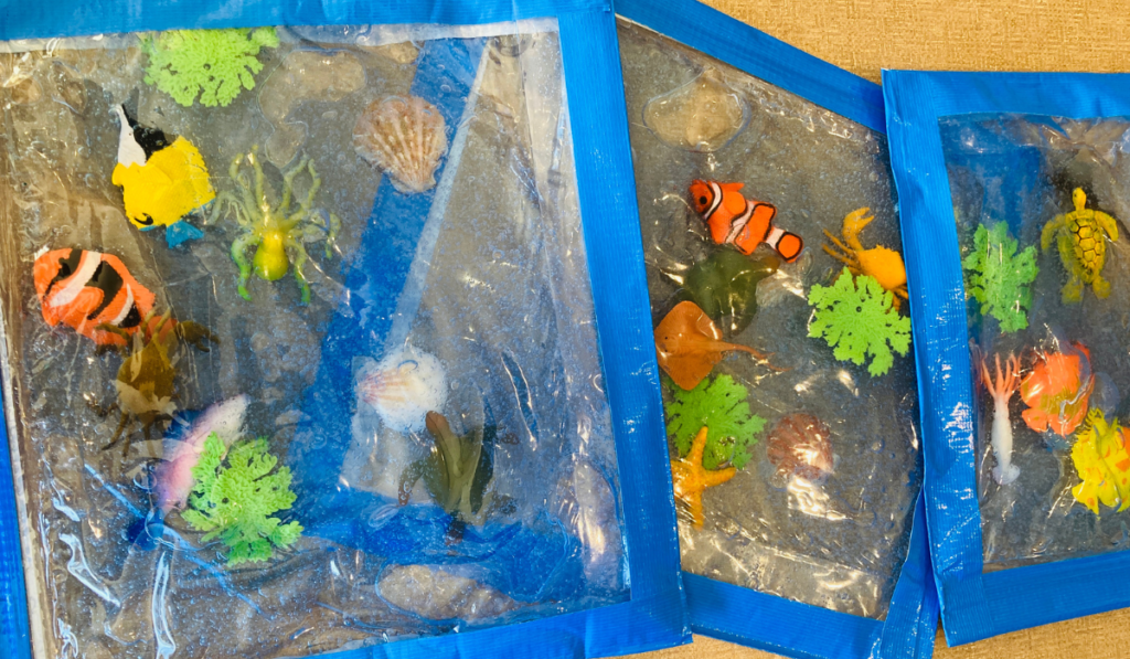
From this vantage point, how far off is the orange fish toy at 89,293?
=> roughly 33.1 centimeters
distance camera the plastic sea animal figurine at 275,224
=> roughly 34.8 centimeters
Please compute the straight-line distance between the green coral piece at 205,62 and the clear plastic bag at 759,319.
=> roughly 26.2 centimeters
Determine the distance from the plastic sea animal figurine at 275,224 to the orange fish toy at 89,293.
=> roughly 7.6 centimeters
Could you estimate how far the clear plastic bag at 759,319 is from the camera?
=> roughly 38.2 centimeters
